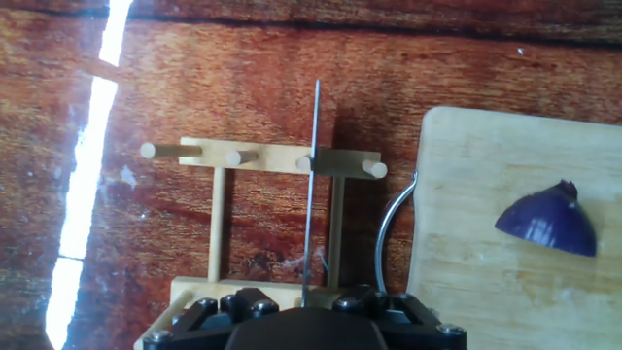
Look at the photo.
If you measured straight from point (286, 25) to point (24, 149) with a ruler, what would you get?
It comes to 23.3 cm.
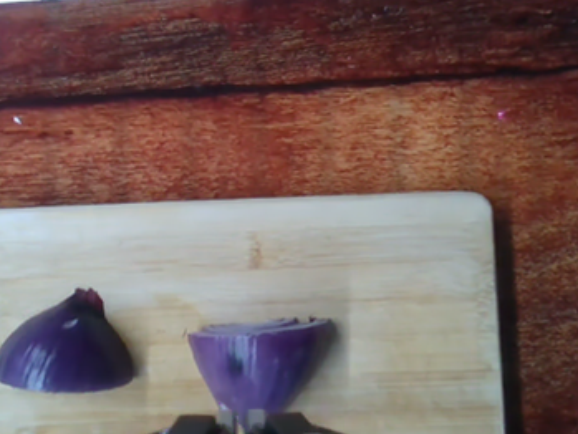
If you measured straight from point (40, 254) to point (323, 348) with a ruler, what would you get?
It comes to 16.3 cm.
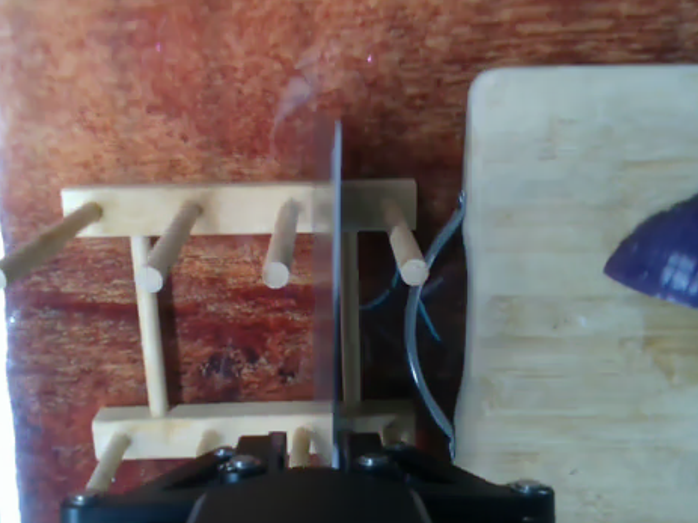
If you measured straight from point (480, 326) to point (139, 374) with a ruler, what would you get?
It comes to 16.8 cm.
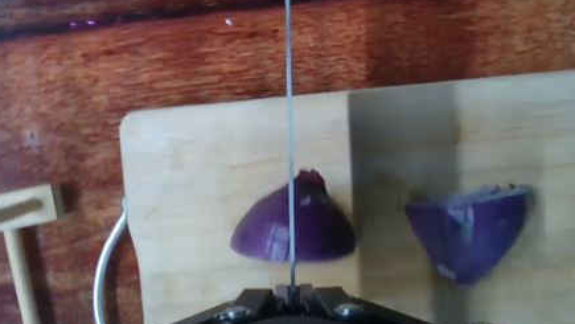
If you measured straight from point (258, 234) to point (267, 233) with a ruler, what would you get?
It comes to 0.6 cm.
